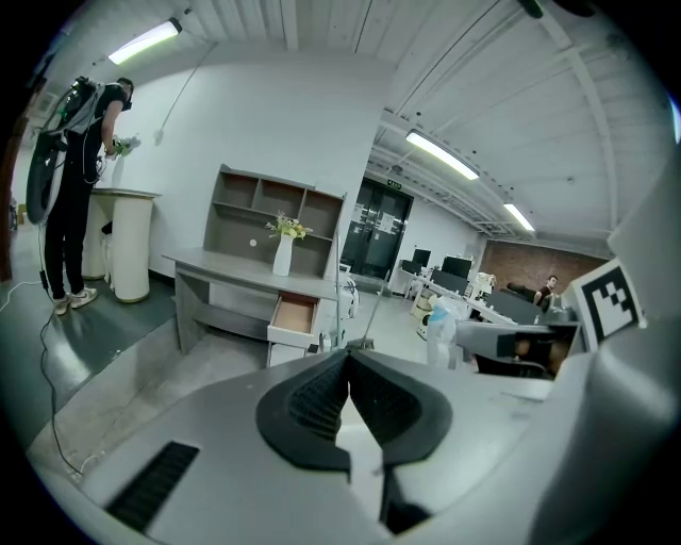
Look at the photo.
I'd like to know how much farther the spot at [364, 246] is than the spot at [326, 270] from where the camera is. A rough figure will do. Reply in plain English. The extra depth of the spot at [364, 246] over the spot at [326, 270] is 2.8 m.
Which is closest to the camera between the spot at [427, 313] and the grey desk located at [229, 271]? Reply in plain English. Of the two, the spot at [427, 313] and the grey desk located at [229, 271], the one nearest the camera is the grey desk located at [229, 271].
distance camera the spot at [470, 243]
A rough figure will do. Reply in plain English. From the lens, the spot at [470, 243] is about 4.1 m away.
